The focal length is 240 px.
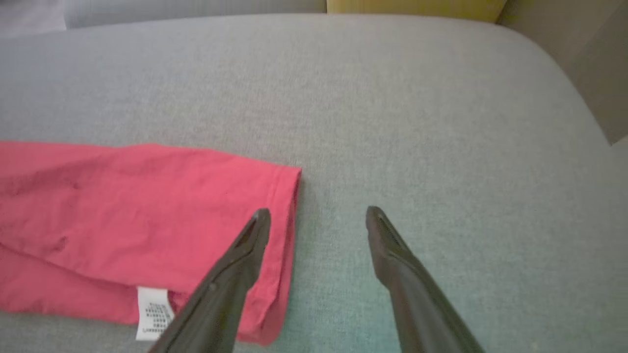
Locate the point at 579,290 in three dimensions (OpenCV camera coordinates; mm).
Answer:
(175, 63, 151)

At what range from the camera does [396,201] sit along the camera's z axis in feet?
0.583

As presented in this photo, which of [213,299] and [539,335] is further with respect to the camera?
[539,335]

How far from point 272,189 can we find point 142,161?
0.101 m

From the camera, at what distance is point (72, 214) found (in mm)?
166

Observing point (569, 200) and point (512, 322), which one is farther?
point (569, 200)

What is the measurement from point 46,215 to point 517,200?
0.345m

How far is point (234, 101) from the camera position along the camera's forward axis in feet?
0.735

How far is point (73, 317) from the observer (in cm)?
15.7

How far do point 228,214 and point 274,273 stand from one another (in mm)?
51

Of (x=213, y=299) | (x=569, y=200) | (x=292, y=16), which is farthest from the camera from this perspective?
(x=292, y=16)

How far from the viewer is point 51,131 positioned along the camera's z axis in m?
0.219

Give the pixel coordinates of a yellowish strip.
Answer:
(416, 6)

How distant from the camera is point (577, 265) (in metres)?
0.158

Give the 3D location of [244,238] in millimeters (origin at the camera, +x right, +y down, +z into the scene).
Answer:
(-26, 16, 91)

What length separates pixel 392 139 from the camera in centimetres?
20.2

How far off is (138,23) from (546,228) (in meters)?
0.522

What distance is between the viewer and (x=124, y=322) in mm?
149
